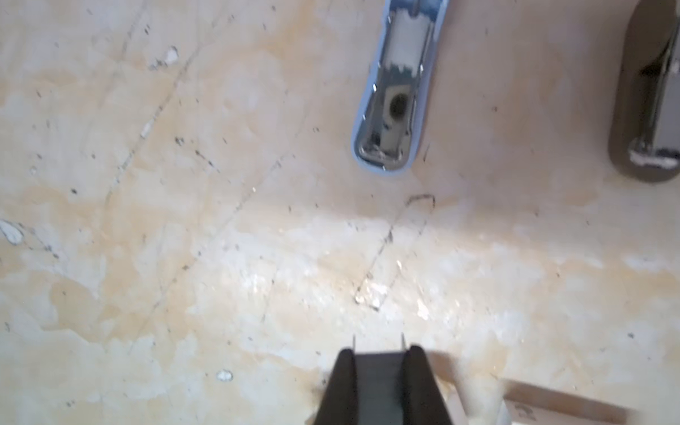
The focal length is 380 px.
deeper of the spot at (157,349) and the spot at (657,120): The spot at (157,349)
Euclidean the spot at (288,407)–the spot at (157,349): 70mm
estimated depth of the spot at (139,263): 198mm
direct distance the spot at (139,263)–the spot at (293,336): 81mm
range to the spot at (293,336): 191mm
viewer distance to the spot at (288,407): 199mm
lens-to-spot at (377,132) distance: 154mm
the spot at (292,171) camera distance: 173mm
